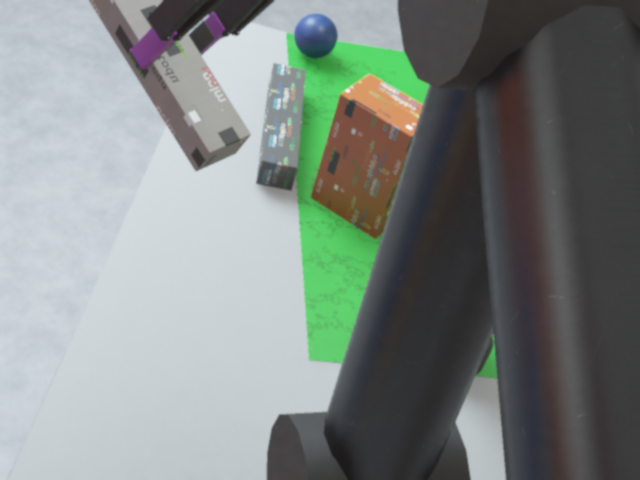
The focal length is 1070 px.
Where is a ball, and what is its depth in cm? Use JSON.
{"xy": [315, 35], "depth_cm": 140.8}
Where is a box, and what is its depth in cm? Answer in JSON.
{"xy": [281, 128], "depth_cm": 126.3}
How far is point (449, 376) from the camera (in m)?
0.640
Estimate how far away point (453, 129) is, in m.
0.543
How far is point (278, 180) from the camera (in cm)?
123.1
